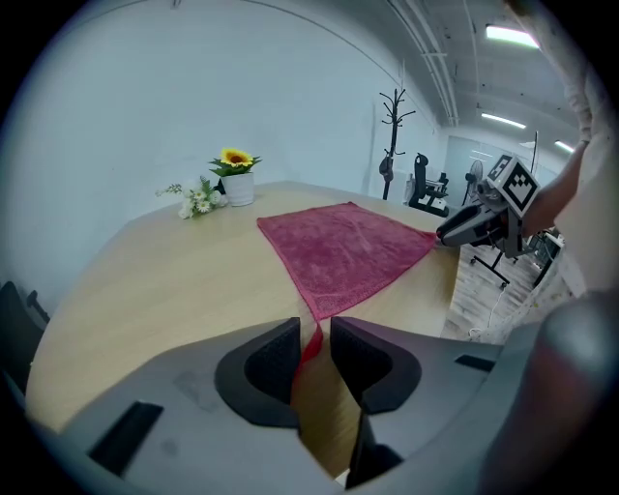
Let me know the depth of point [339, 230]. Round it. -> 10 inches.
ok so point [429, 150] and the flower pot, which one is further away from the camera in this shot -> Point [429, 150].
